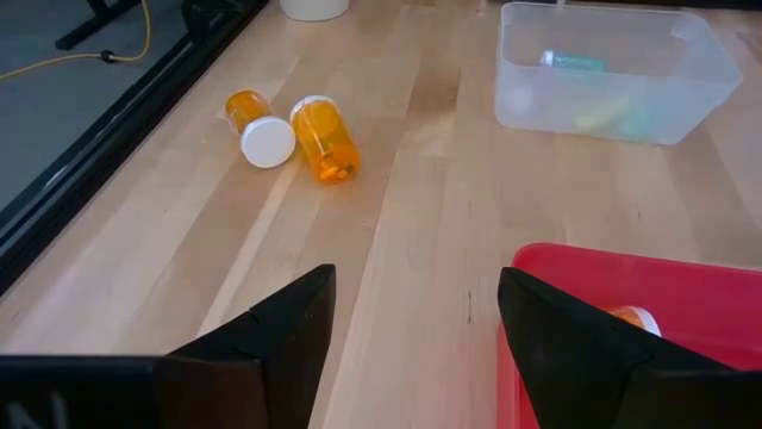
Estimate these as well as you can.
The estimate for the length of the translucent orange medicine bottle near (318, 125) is 75 millimeters.
